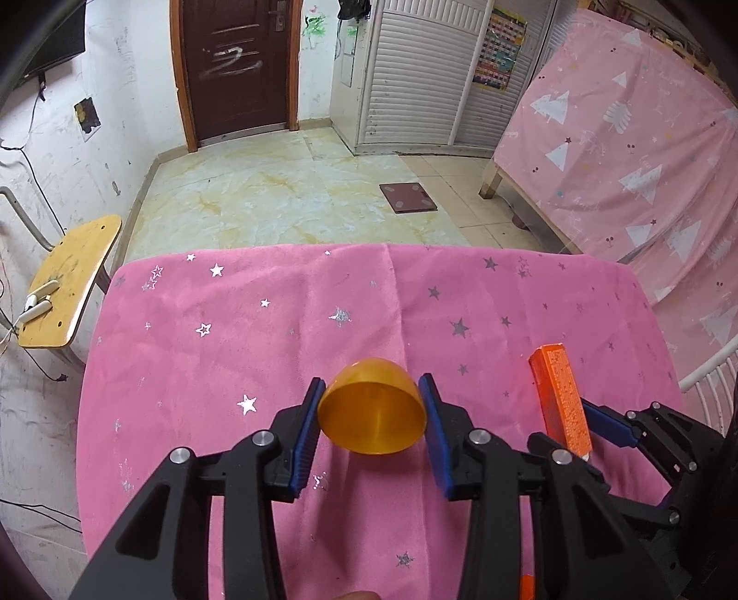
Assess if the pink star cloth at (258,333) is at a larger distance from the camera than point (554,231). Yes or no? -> No
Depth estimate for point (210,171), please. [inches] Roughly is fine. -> About 58 inches
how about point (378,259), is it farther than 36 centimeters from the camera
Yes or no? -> No
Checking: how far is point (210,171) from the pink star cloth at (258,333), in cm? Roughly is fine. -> About 189 centimeters
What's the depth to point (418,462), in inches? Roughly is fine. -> About 5 inches
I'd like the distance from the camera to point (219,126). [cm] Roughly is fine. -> About 159 centimeters
